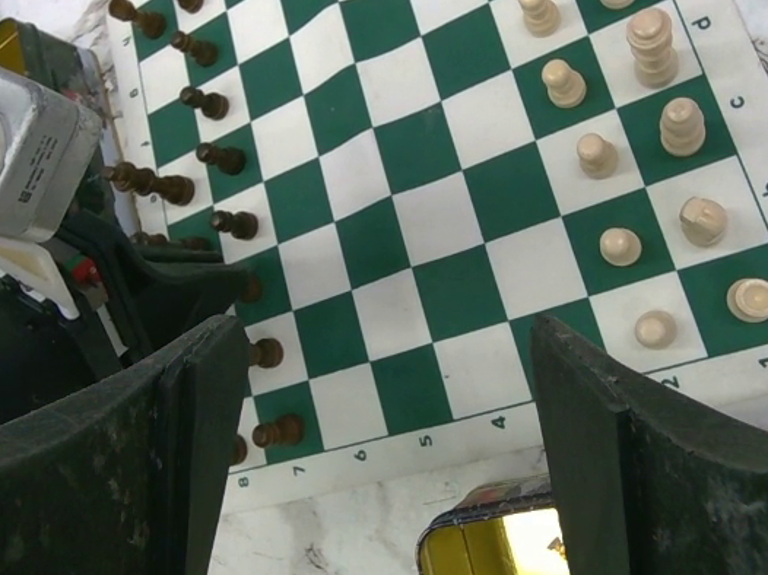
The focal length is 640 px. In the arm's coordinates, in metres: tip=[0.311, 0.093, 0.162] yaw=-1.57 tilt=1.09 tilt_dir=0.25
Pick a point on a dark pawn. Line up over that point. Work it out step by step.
Dark pawn: at (216, 156)
Going straight down, the gripper lands at: (540, 339)
Gap right in the image ≈ -0.167 m
Gap up in the image ≈ 0.100 m
Image right, in the arm's axes = (cos(yaw), sin(yaw)) = (cos(-1.57), sin(-1.57)) = (0.001, -1.000)
Image up, in the arm's axes = (-sin(yaw), cos(yaw)) = (1.000, 0.001)
Move = gap right · image right + gap up · image up = -0.167 · (0.001, -1.000) + 0.100 · (1.000, 0.001) = (0.100, 0.167) m
Goal = tip + move = (0.311, 0.093) + (0.100, 0.167) = (0.411, 0.260) m
Distance to move = √(0.100² + 0.167²) = 0.195 m
Lined up already (within 0.02 m)? 0.195 ≥ 0.02, so no
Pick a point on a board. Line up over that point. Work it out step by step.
Board: at (419, 194)
Going straight down, the gripper lands at: (540, 339)
Gap right in the image ≈ -0.056 m
Gap up in the image ≈ 0.071 m
Image right, in the arm's axes = (cos(yaw), sin(yaw)) = (cos(-1.57), sin(-1.57)) = (0.001, -1.000)
Image up, in the arm's axes = (-sin(yaw), cos(yaw)) = (1.000, 0.001)
Move = gap right · image right + gap up · image up = -0.056 · (0.001, -1.000) + 0.071 · (1.000, 0.001) = (0.071, 0.056) m
Goal = tip + move = (0.311, 0.093) + (0.071, 0.056) = (0.382, 0.149) m
Distance to move = √(0.071² + 0.056²) = 0.090 m
Lined up already (within 0.02 m)? 0.090 ≥ 0.02, so no
